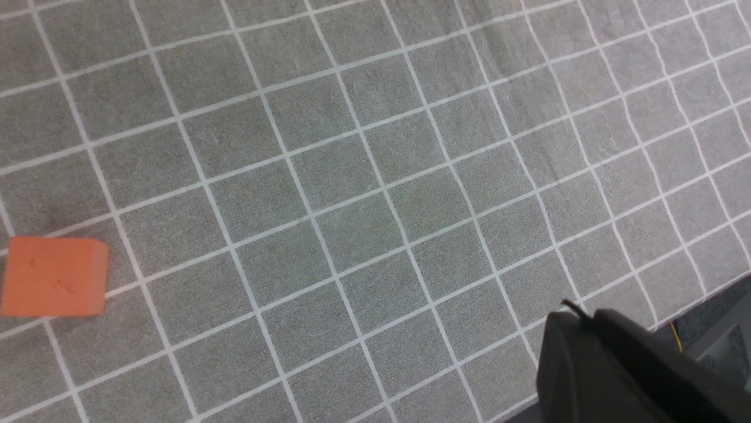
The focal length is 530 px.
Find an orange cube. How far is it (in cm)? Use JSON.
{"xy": [56, 266], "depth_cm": 24.4}
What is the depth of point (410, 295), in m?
0.32
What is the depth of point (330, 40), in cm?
33.1
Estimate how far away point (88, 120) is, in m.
0.29
